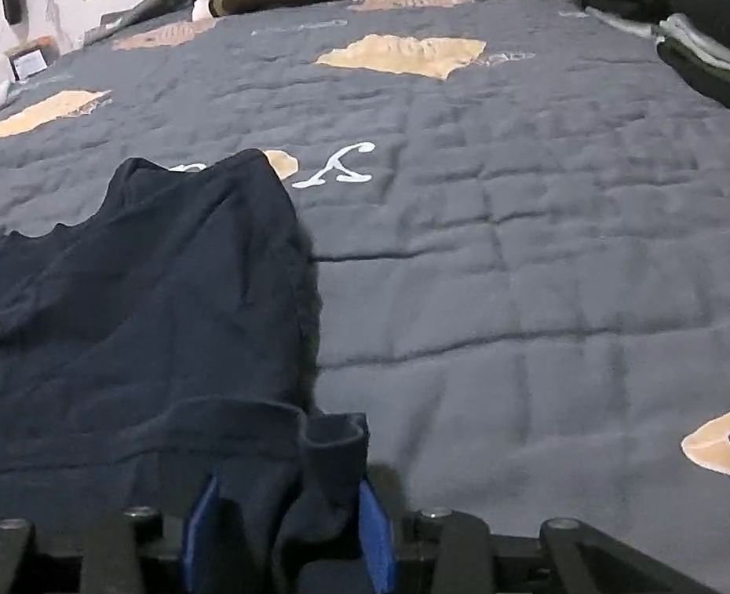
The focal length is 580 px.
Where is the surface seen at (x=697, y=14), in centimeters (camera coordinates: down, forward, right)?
(-31.8, 52.0, 37.9)

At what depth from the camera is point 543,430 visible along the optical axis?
0.205m

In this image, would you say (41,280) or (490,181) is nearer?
(41,280)

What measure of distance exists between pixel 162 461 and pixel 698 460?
0.596 feet

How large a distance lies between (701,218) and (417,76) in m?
0.390

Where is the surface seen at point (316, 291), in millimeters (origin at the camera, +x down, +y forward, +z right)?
(-3, 294, -24)

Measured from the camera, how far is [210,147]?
48.8 cm

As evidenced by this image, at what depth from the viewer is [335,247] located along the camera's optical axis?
12.80 inches

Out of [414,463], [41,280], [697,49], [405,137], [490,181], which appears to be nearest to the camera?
[414,463]

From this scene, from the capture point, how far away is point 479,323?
25.8 centimetres

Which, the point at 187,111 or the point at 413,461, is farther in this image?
the point at 187,111

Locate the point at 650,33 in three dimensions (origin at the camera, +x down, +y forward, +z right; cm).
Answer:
(-39.2, 72.8, 43.1)

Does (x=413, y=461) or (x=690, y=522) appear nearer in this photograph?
(x=690, y=522)

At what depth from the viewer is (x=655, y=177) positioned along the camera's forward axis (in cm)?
35.2

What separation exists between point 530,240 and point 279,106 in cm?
34.8

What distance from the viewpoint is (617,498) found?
0.573 feet

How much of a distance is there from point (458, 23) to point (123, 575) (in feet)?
3.122

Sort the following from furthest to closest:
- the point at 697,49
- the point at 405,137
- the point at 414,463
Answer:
the point at 697,49 → the point at 405,137 → the point at 414,463

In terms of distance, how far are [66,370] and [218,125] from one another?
0.368m

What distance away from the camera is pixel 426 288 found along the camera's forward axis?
285 mm

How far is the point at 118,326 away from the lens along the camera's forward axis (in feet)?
0.817

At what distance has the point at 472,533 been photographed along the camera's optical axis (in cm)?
8.9

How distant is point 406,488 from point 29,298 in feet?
0.657
